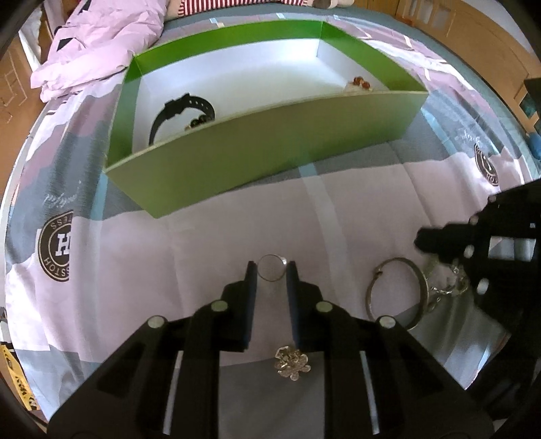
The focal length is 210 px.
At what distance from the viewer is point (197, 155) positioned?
113 millimetres

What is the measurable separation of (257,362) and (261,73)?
1.022 feet

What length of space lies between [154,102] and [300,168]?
208 mm

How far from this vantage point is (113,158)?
0.098 meters

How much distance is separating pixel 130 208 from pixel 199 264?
0.085 meters

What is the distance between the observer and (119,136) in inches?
4.38

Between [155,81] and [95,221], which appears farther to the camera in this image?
[155,81]

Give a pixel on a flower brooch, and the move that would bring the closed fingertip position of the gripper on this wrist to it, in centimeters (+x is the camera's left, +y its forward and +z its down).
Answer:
(291, 363), offset (-1.3, -2.8, 5.6)

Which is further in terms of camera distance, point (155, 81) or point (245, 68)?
point (245, 68)

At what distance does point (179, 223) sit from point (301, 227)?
0.093 meters

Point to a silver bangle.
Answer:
(389, 267)

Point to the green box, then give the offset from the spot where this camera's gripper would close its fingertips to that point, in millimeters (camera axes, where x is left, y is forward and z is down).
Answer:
(271, 162), offset (-1, 20, -73)

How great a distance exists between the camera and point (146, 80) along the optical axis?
192 millimetres

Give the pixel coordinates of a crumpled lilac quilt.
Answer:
(101,44)

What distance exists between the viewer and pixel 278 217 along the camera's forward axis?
6.07 inches

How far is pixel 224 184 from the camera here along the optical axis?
15.2 cm

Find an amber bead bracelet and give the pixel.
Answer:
(360, 83)

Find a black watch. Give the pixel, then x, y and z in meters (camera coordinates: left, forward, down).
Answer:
(183, 108), at (0.088, 0.176, -0.107)

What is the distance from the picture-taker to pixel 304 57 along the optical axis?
25.5 cm

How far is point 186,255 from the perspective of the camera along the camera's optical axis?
5.54 inches

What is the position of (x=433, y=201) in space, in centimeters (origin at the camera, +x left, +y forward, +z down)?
(-16.5, 16.3, -1.4)

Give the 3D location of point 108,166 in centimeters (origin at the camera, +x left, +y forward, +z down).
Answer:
(9.3, 9.1, -2.8)
